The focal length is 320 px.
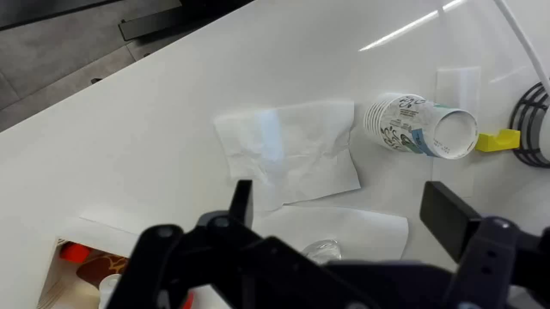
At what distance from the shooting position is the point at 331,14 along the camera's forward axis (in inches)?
19.04

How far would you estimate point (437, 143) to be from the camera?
378mm

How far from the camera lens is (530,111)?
56.1cm

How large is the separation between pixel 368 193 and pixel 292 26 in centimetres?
30.9

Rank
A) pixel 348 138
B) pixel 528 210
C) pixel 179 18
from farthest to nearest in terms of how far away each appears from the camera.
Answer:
pixel 179 18 → pixel 528 210 → pixel 348 138

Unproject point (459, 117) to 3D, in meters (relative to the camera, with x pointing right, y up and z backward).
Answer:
(0.215, 0.045, -0.371)

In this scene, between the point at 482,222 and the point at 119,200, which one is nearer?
the point at 482,222

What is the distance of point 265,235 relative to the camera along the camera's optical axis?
21.39 inches

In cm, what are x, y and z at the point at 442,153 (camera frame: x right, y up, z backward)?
(19.9, 0.3, -37.9)

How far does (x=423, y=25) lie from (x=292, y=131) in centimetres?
27.0

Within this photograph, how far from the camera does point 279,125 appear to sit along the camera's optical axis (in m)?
0.51

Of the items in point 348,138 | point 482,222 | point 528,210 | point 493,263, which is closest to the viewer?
point 493,263

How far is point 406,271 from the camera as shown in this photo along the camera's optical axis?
0.09m

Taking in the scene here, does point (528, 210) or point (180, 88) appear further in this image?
point (528, 210)

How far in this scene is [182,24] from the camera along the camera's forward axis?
1.22 meters

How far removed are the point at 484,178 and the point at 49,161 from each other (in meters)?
0.74

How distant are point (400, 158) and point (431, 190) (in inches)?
16.94

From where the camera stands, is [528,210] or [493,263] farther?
[528,210]

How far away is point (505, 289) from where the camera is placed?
7.7 centimetres

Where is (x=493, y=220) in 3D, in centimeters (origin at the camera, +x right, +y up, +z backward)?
(7.9, -2.4, -11.6)

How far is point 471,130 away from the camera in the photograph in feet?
1.24

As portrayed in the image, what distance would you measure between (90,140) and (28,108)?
1.16m

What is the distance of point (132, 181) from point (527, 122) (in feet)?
2.24
